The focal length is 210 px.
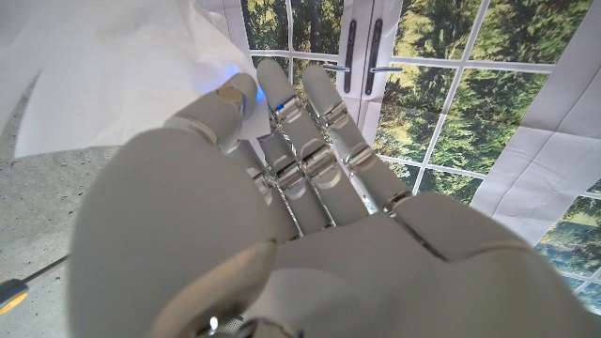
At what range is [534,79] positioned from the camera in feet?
1.094

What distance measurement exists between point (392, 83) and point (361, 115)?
0.089 m

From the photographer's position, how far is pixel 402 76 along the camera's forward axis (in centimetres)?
40.6

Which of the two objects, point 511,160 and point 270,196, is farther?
point 511,160

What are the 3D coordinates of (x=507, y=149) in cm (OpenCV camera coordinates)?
(40.3, -4.2, 40.0)

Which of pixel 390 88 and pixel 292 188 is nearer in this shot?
pixel 292 188

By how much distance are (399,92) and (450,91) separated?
0.085 m

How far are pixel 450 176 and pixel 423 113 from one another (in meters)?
0.155

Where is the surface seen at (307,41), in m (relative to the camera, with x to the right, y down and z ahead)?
(0.024, -0.261, 0.450)

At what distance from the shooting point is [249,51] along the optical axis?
0.524m

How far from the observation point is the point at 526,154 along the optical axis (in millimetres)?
392

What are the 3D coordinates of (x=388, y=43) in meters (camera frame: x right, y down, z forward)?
(0.169, -0.219, 0.384)

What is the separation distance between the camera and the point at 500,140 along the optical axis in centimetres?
39.6

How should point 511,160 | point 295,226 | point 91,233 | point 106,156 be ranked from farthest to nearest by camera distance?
point 106,156
point 511,160
point 295,226
point 91,233

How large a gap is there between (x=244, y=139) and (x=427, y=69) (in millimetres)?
408

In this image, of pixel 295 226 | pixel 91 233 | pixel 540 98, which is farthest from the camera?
pixel 540 98

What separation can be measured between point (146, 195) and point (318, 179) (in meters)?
0.080

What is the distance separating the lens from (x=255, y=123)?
4.64 inches

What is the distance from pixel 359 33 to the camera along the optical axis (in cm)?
39.6

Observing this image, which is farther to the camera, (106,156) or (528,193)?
(106,156)

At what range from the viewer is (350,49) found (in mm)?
415

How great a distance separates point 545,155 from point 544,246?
22.9 cm

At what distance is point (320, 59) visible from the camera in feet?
1.488
